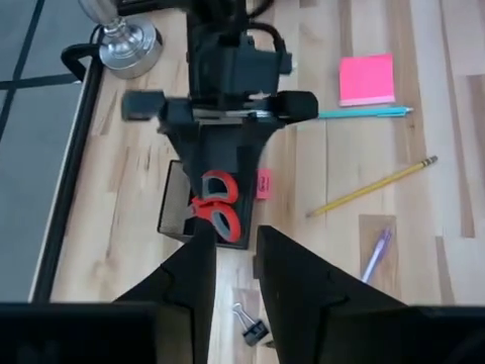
Q: How far apart are the fingertips and the scissors seen at <214, 200>?
A: 8 inches
